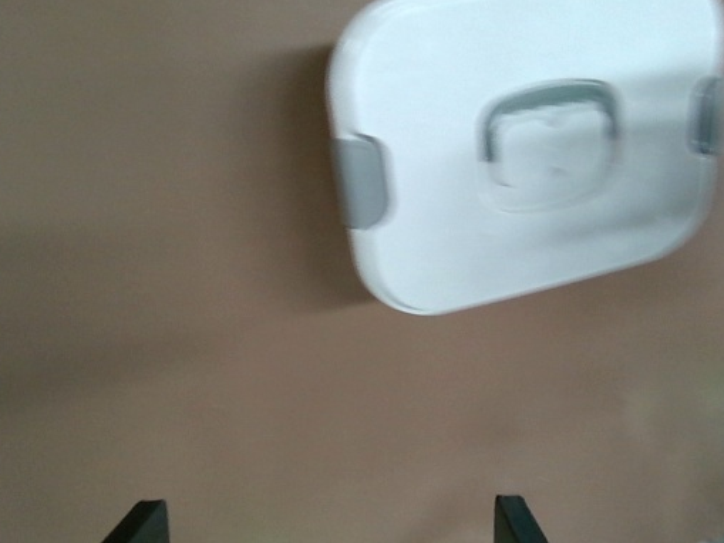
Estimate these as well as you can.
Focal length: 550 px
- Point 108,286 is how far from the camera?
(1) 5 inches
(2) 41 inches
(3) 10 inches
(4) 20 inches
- 4
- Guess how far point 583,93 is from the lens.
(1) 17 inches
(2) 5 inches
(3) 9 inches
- 1
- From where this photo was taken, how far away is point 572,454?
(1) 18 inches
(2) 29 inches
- 2
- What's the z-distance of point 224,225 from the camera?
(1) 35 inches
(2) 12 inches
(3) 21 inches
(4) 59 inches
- 3
